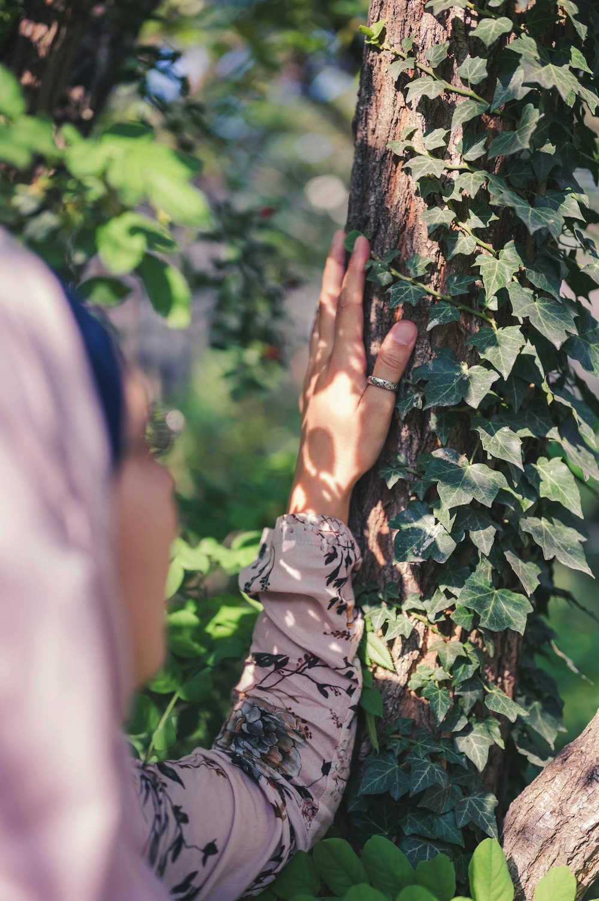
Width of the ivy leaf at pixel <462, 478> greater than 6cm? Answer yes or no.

no

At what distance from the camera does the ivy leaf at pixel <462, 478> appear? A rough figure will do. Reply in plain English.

The camera is 58cm from the ivy leaf at pixel <462, 478>.

